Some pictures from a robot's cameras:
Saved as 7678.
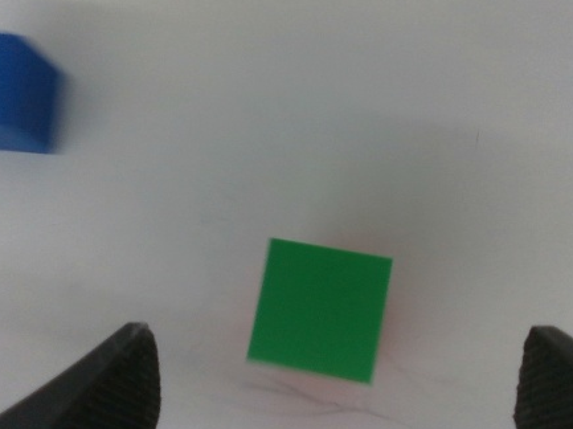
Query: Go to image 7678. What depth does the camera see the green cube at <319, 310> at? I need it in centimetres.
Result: 23.8 cm
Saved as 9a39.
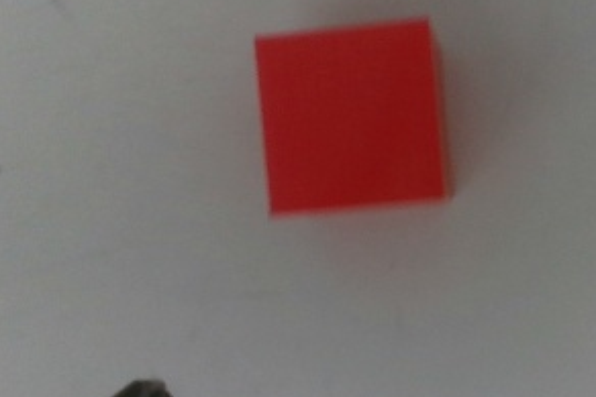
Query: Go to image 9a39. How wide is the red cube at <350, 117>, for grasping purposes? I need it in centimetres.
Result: 4.7 cm
